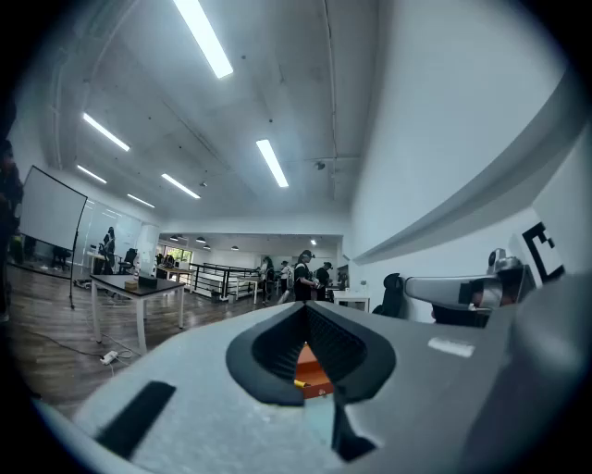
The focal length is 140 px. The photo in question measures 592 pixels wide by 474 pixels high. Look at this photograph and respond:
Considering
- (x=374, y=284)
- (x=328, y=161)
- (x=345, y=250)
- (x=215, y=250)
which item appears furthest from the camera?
(x=215, y=250)

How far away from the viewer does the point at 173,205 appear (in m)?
4.738

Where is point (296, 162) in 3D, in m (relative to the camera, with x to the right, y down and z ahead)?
(-0.052, -1.524, 2.702)

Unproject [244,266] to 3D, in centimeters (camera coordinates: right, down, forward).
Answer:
(-210.6, 118.2, 514.5)

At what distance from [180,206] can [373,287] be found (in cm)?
726.5

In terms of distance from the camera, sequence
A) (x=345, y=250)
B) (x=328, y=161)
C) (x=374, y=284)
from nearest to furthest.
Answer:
(x=374, y=284) → (x=328, y=161) → (x=345, y=250)

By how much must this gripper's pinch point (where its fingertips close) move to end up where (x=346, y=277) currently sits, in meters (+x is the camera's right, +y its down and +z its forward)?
(1.273, 1.070, 3.470)

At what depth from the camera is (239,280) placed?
4021 mm

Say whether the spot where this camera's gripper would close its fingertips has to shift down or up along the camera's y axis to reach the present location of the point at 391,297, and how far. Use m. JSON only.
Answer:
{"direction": "down", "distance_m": 0.534}

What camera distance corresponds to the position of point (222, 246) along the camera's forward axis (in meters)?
5.485

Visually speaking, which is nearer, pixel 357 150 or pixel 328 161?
pixel 357 150

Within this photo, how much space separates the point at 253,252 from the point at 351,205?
3931mm

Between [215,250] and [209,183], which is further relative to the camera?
[215,250]

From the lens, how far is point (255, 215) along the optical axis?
4134mm

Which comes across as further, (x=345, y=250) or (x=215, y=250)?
(x=215, y=250)

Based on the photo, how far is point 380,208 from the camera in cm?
144.2

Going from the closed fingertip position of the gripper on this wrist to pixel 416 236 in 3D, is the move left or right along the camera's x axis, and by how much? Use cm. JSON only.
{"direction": "right", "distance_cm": 97.8}

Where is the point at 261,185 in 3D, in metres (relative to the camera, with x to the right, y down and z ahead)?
(-1.037, -1.384, 3.652)

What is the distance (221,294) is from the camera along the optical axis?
3615mm

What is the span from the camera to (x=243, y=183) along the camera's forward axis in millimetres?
3632

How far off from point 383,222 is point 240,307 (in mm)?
3694

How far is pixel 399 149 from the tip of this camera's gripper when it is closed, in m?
1.383

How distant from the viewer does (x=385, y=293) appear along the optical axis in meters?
1.318

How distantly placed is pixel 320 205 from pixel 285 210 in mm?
1018

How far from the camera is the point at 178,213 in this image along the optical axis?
16.070ft

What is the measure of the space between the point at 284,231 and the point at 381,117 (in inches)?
127.72

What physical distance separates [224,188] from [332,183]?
319.0cm
